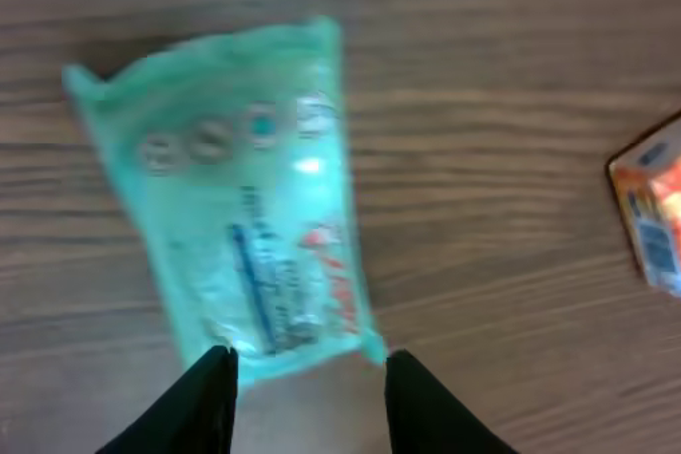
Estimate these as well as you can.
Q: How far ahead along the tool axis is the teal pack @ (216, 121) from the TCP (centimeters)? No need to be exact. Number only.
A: 5
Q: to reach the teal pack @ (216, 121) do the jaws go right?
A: no
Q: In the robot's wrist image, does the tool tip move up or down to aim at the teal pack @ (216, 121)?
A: up
